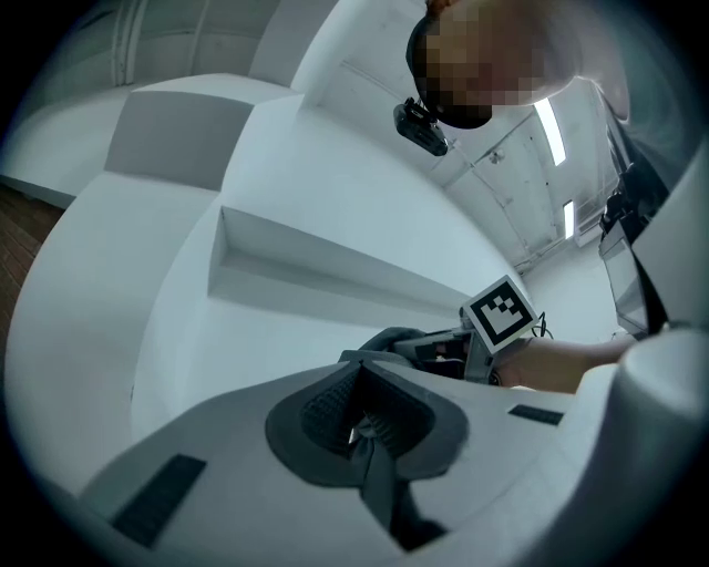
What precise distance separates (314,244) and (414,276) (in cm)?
33.8

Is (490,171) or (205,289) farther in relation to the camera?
(490,171)

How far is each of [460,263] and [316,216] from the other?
0.790 m

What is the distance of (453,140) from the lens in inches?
48.72

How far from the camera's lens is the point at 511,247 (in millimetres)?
2520

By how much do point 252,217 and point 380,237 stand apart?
0.359 m

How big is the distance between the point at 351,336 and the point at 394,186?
78.3 cm

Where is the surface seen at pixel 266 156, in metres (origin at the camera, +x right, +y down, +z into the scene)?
(-0.272, -0.377, 0.398)

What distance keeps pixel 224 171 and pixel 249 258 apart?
9.40 inches

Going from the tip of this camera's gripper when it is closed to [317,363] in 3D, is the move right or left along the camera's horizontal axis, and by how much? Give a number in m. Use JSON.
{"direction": "left", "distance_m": 0.110}

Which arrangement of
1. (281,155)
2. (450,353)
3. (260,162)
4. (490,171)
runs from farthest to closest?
(490,171)
(281,155)
(260,162)
(450,353)

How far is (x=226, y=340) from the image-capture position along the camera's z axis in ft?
1.032

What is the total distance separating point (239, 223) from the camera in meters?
0.327

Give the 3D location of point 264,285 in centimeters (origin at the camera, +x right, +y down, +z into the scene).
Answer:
(-24.9, 0.9, 41.7)

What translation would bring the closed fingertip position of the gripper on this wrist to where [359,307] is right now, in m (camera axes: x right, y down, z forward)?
(0.001, 0.031, 0.439)

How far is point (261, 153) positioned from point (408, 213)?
628 millimetres

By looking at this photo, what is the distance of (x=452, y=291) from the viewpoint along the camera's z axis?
65.9cm

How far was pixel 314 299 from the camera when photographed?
0.477m

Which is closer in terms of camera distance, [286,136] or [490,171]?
[286,136]

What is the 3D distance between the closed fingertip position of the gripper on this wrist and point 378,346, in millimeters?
128

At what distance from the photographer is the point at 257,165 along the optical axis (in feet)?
1.192

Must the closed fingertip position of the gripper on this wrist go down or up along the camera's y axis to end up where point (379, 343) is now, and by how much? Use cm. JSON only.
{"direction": "down", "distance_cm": 3.6}

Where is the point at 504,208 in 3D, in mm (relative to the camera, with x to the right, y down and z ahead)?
(2181, -1083, 1882)

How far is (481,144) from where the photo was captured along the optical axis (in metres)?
1.222

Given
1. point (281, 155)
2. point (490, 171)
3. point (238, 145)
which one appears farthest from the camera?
point (490, 171)

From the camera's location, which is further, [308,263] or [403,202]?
[403,202]

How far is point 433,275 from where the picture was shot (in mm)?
589
